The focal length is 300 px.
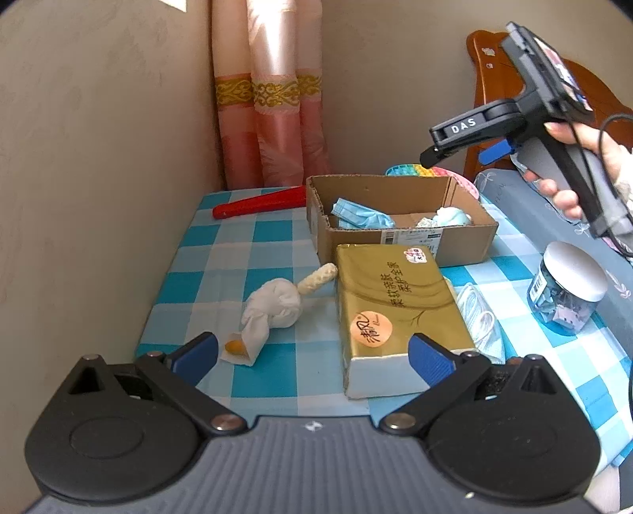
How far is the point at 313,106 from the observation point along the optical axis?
1.964ft

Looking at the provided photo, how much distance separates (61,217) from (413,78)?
4.042 feet

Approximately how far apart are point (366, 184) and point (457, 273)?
17.6 cm

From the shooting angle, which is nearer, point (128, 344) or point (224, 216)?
point (128, 344)

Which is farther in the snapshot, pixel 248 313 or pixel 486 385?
pixel 248 313

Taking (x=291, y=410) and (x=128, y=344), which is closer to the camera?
(x=291, y=410)

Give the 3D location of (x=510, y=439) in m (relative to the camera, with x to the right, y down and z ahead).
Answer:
(0.043, 0.038, 0.045)

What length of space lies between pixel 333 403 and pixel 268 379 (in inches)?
2.31

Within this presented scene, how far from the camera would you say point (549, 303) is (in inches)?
10.05

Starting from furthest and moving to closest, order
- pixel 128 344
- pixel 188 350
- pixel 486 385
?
pixel 128 344
pixel 188 350
pixel 486 385

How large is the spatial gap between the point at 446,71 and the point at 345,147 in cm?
56.8

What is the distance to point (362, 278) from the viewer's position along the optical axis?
243 mm

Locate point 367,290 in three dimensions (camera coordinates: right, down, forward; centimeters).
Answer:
(4.4, 2.0, 23.2)

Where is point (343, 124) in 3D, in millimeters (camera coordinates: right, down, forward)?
(122, -566, 1080)

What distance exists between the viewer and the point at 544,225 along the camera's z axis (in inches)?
26.72

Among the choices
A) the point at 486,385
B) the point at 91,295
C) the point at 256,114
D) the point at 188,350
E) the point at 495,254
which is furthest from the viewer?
the point at 256,114

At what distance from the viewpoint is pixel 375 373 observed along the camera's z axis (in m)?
0.194

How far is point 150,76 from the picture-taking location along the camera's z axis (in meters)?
0.267

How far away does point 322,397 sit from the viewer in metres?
0.222

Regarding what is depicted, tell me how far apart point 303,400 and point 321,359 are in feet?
0.144

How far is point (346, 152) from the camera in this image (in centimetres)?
115.7

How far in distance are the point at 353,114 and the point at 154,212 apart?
3.218 feet

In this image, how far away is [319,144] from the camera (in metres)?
0.668
